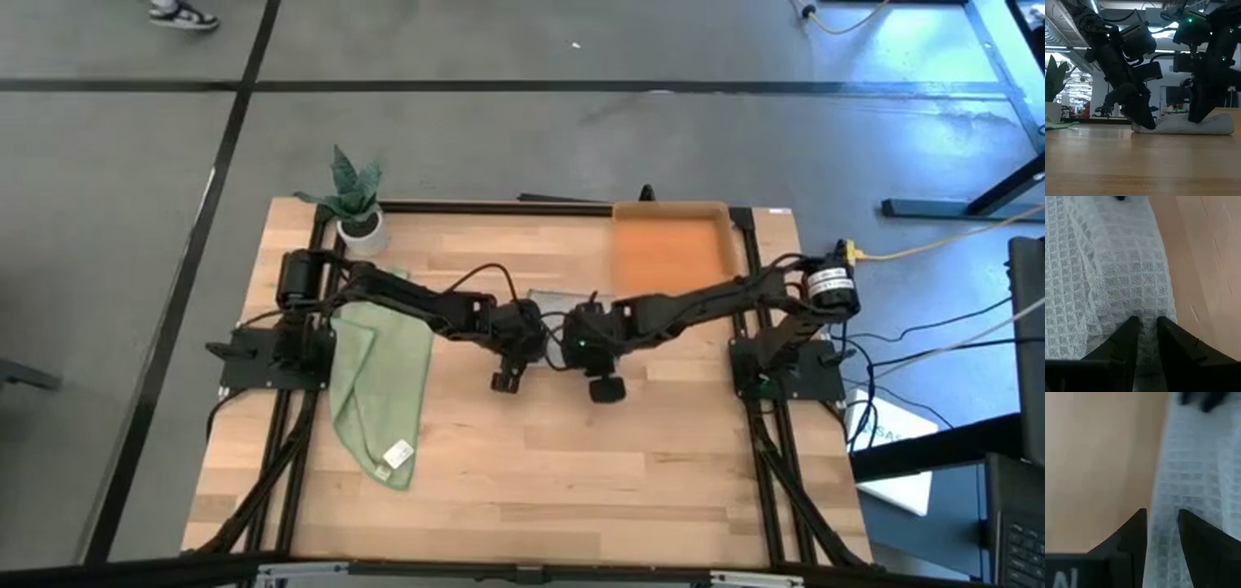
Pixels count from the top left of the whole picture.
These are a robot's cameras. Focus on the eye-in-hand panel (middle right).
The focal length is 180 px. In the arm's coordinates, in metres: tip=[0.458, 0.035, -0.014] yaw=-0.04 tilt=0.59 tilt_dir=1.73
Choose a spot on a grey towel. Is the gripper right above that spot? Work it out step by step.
Grey towel: pixel (1143, 313)
Where the gripper would land: (1147, 326)
Error right in the picture ~ -0.001 m
Error up in the picture ~ 0.007 m
Picture right, in the arm's axes = (cos(yaw), sin(yaw)) = (cos(-0.04), sin(-0.04)) = (0.999, -0.040)
Picture up, in the arm's axes = (-sin(yaw), cos(yaw)) = (0.040, 0.999)
Move = error right * picture right + error up * picture up = -0.001 * (0.999, -0.040) + 0.007 * (0.040, 0.999) = (-0.001, 0.007) m
New position = tip + move = (0.458, 0.035) + (-0.001, 0.007) = (0.457, 0.042) m
Length of the move = sqrt((-0.001)**2 + 0.007**2) = 0.007 m
Lined up (within 0.02 m)? 0.007 < 0.02, so yes
